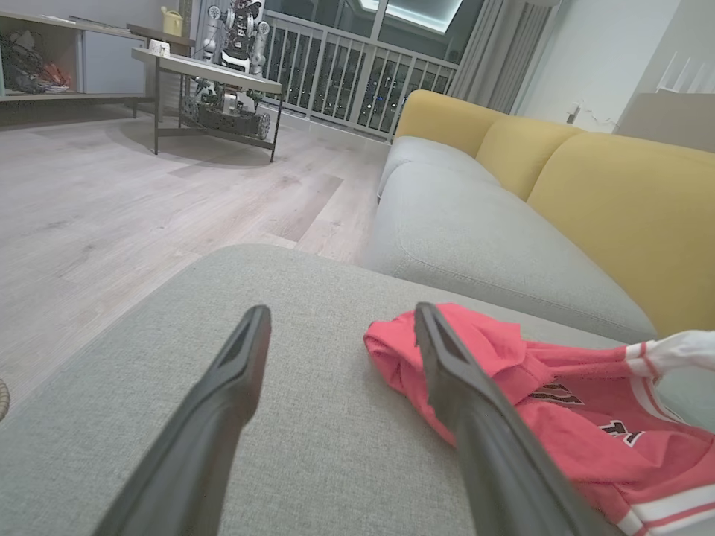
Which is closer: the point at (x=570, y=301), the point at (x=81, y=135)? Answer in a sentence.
Of the point at (x=570, y=301) and the point at (x=81, y=135), nearest the camera position is the point at (x=570, y=301).

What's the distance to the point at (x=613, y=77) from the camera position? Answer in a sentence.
The point at (x=613, y=77) appears at a camera distance of 5.4 feet.

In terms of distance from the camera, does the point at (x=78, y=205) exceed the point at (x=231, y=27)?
No.

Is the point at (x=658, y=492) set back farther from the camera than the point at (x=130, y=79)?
No.

